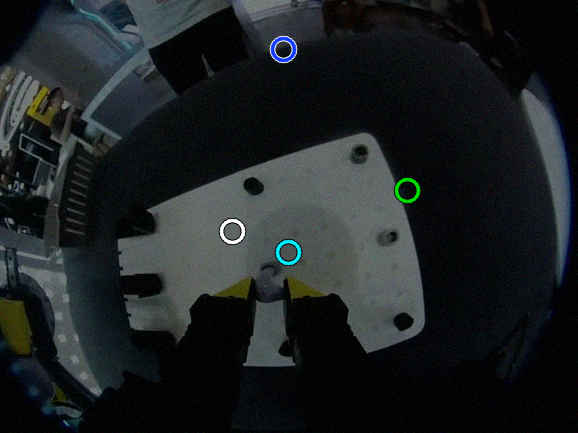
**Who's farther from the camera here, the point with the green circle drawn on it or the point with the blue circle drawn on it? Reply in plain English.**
Between the point with the green circle drawn on it and the point with the blue circle drawn on it, the more distant from the lens is the point with the blue circle drawn on it.

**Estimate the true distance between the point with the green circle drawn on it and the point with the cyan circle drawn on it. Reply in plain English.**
Measured point to point, the point with the green circle drawn on it and the point with the cyan circle drawn on it are 9.7 cm apart.

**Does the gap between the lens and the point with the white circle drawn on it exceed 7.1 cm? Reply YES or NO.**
YES

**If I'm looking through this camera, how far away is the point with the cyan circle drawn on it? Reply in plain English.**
The range from the camera to the point with the cyan circle drawn on it is 12.4 cm.

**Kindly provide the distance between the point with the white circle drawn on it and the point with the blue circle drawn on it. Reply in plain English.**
Measured point to point, the point with the white circle drawn on it and the point with the blue circle drawn on it are 23.8 cm apart.

